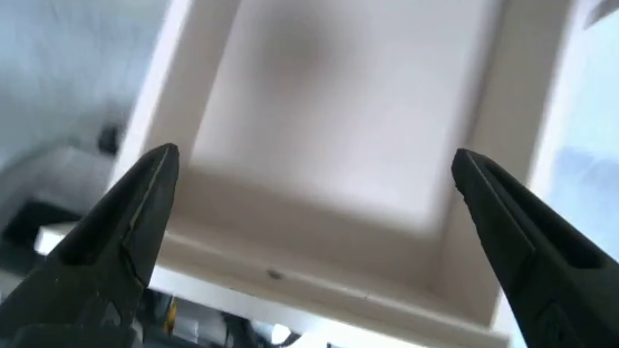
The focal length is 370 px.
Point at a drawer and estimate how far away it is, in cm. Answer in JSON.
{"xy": [336, 71], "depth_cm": 45.4}
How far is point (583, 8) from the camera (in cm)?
30.5
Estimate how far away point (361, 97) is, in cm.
45.2
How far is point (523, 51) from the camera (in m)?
0.365
